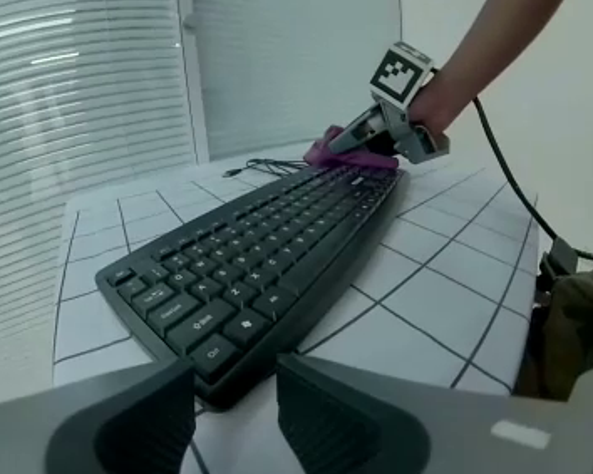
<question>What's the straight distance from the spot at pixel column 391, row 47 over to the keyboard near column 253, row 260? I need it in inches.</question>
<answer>12.4 inches.</answer>
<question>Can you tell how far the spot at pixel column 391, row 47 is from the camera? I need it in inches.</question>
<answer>10.9 inches.</answer>
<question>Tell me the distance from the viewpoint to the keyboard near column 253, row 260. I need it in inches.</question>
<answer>7.1 inches.</answer>
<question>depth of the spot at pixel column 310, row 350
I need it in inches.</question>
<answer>5.5 inches.</answer>
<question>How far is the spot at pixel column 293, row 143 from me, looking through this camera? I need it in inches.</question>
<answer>30.6 inches.</answer>
